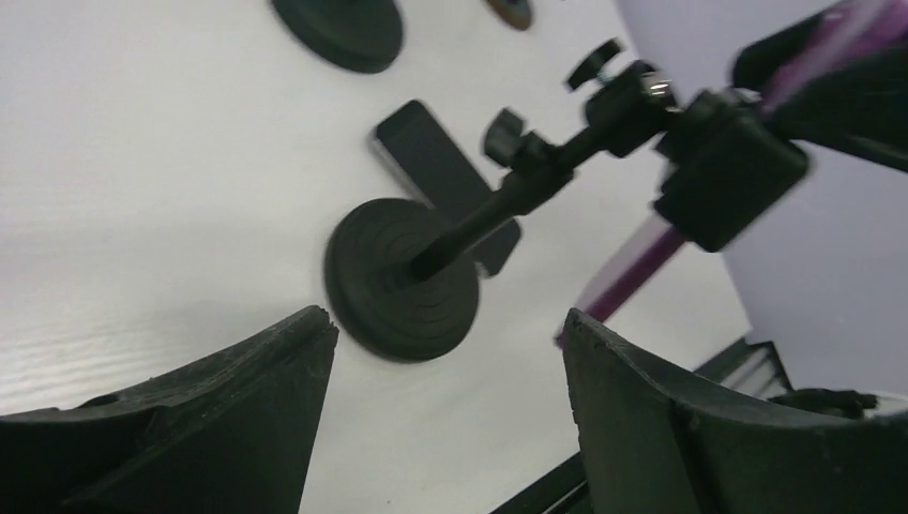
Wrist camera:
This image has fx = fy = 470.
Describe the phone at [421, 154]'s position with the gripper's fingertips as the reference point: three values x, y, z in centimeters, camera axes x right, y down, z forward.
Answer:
-2.5, -9.9, 20.6
